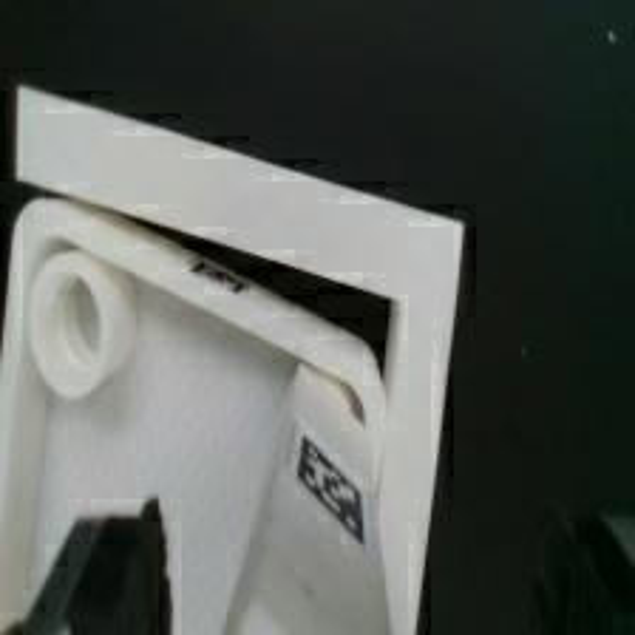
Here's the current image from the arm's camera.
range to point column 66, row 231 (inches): 7
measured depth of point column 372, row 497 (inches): 6
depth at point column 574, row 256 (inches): 8
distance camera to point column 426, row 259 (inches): 7
